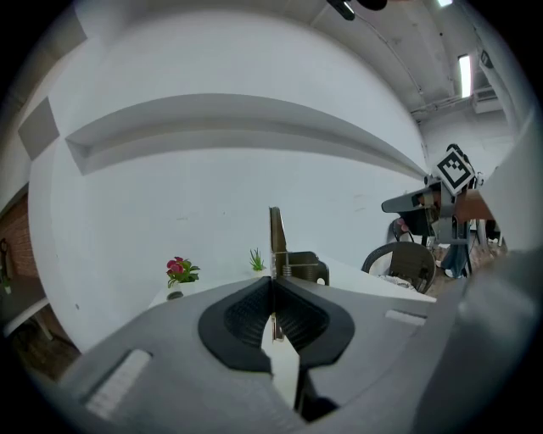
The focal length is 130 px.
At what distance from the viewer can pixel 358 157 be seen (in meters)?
0.841

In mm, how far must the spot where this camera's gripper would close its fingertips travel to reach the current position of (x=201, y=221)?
488

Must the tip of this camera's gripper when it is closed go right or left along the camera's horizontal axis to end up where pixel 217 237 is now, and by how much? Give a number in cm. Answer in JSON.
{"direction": "left", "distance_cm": 23.9}

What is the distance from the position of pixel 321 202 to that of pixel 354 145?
59.8 centimetres

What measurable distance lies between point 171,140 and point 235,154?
0.300 metres

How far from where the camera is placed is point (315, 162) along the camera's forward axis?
68.5 centimetres

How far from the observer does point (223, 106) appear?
416 millimetres

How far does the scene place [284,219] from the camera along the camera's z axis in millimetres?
624

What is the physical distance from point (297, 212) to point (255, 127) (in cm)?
47.8

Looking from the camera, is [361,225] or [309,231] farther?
[361,225]

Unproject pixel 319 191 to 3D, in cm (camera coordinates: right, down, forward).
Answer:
(27.2, -13.4, 69.9)

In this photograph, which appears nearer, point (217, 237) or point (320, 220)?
point (217, 237)

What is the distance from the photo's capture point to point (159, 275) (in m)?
0.426

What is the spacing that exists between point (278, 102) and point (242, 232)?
0.588 m

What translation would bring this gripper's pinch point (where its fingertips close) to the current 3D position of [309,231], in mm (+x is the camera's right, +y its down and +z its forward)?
(197, 37, 571)

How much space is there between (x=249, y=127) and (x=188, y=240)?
590 mm

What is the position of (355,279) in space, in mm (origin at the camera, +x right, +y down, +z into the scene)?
(314, 242, 404)

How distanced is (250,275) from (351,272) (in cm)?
43.1

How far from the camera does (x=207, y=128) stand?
48.1 cm

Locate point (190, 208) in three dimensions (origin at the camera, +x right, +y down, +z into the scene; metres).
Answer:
(-0.335, -0.027, 0.476)

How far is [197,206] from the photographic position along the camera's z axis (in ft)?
1.595

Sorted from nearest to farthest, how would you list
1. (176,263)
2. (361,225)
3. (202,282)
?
1. (176,263)
2. (202,282)
3. (361,225)

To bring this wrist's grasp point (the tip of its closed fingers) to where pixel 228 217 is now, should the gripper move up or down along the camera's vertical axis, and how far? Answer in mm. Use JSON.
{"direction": "up", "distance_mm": 45}

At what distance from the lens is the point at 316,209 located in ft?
2.279

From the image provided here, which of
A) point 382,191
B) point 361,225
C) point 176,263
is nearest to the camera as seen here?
point 176,263

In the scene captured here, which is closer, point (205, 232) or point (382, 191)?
point (205, 232)

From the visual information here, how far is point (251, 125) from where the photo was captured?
550 millimetres
